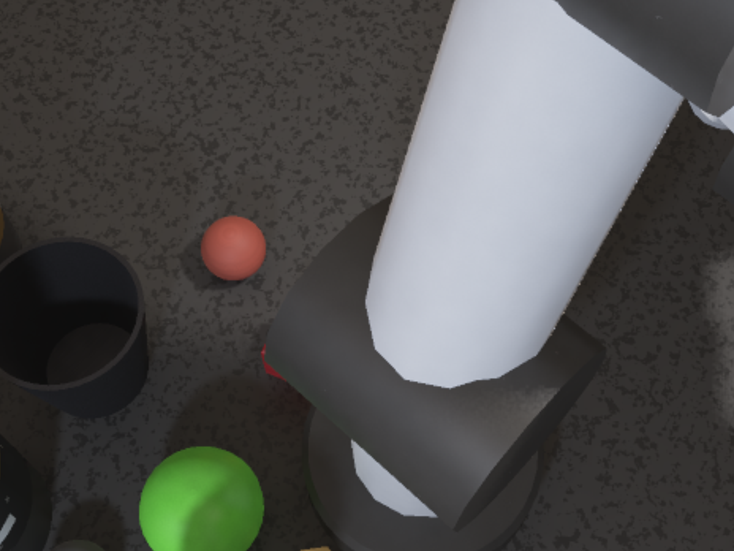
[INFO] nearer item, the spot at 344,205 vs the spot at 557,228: the spot at 557,228
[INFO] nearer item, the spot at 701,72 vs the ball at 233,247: the spot at 701,72
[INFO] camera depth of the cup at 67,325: 0.673 m
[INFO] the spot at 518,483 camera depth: 0.604 m
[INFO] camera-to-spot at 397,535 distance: 0.592 m
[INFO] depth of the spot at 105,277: 0.637 m
